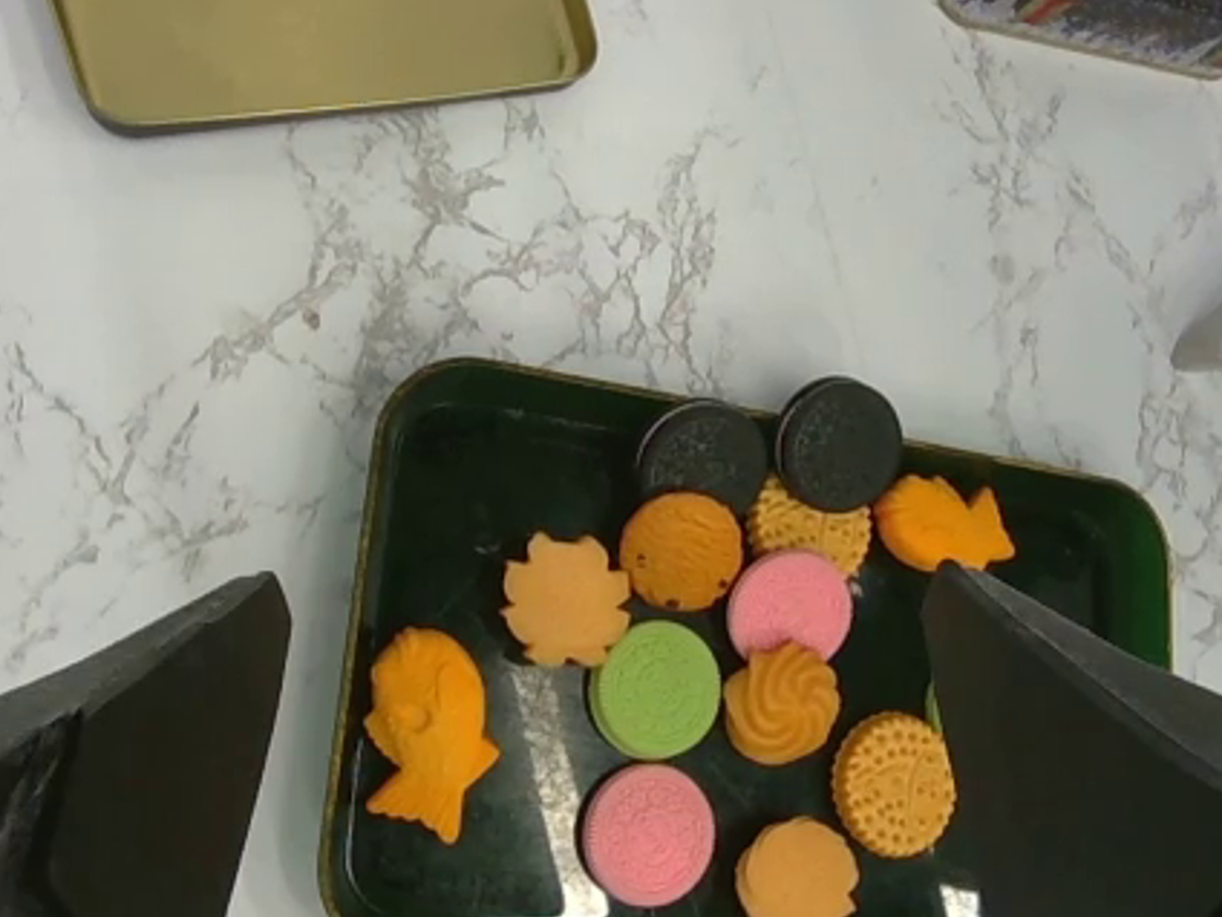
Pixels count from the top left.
Give the 3D coordinates of the cookies relative to the camera origin, in cm, with the axis convention x forward, y left, z up.
(37.2, -1.9, -7.5)
